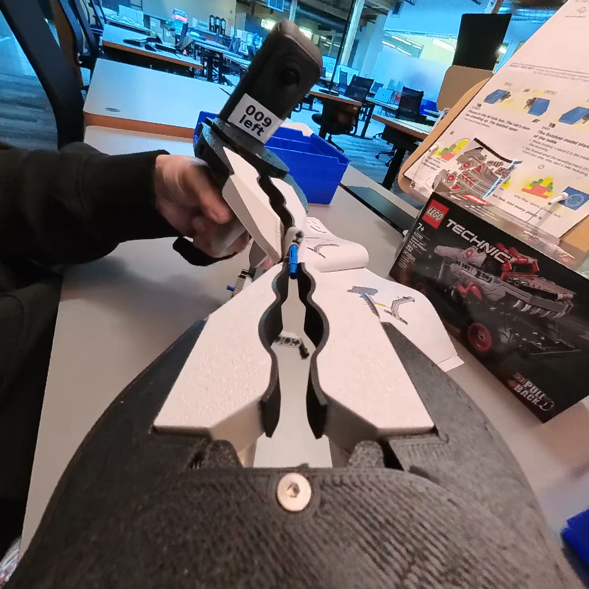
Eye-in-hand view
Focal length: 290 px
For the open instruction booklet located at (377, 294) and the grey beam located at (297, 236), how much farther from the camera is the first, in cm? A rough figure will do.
19 centimeters.
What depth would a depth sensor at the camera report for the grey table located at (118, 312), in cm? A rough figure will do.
29 centimeters.
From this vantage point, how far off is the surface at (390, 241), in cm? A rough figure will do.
57 centimeters.
